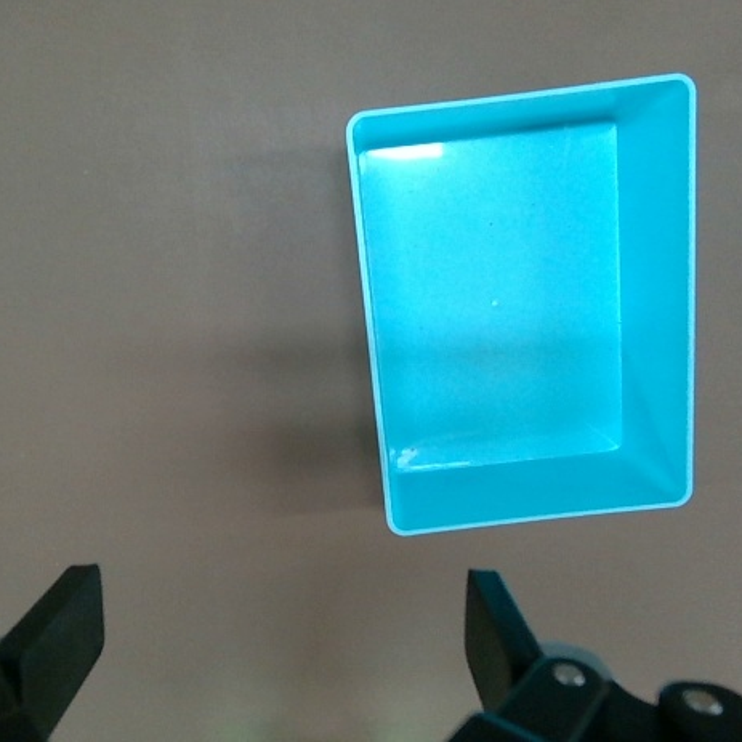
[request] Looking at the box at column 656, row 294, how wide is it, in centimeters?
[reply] roughly 25.7 centimeters
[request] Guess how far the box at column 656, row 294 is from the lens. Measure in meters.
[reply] roughly 0.491 meters
